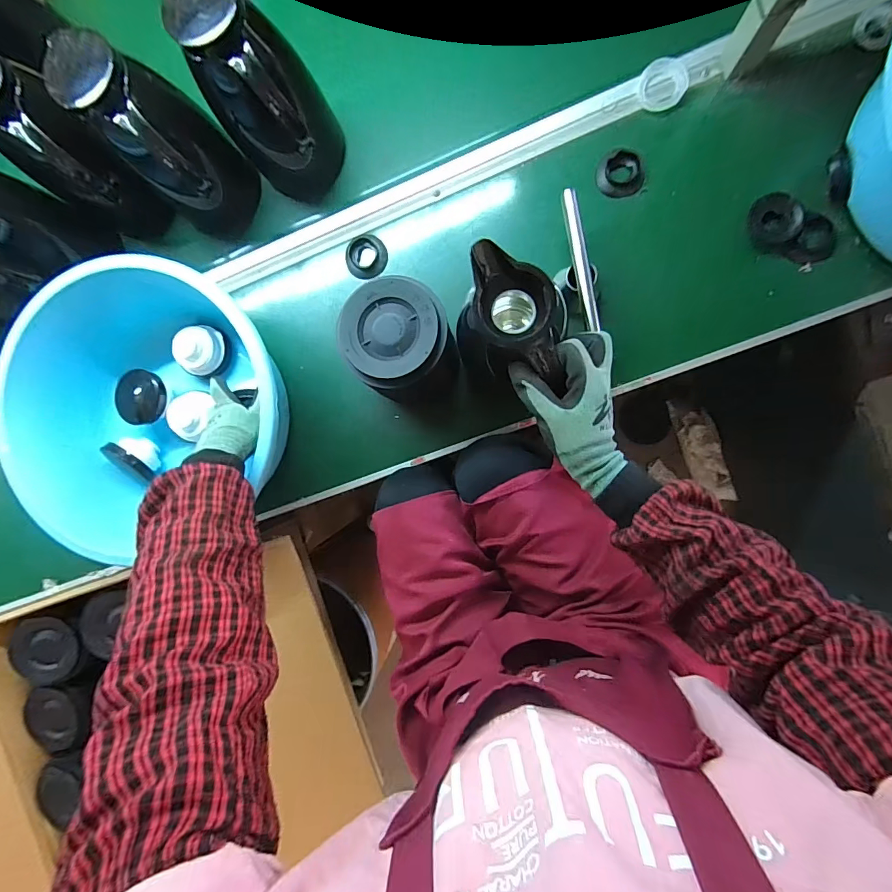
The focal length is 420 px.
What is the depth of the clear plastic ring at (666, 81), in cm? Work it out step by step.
Endpoints: (663, 57), (663, 112)
True span ≈ 7.0 cm
Apparent span = 112 - 57 = 55 px
Distance = focal length * true span / apparent span = 420 * 7.0 / 55 = 53.5 cm
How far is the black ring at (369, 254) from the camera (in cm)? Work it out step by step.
Endpoints: (367, 234), (367, 280)
True span ≈ 6.5 cm
Apparent span = 280 - 234 = 46 px
Distance = focal length * true span / apparent span = 420 * 6.5 / 46 = 59.3 cm
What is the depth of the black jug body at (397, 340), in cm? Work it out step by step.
Endpoints: (400, 276), (400, 403)
True span ≈ 16.0 cm
Apparent span = 403 - 276 = 127 px
Distance = focal length * true span / apparent span = 420 * 16.0 / 127 = 52.9 cm
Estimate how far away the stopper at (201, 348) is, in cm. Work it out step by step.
Endpoints: (171, 351), (225, 351)
True span ≈ 7.9 cm
Apparent span = 225 - 171 = 54 px
Distance = focal length * true span / apparent span = 420 * 7.9 / 54 = 61.4 cm
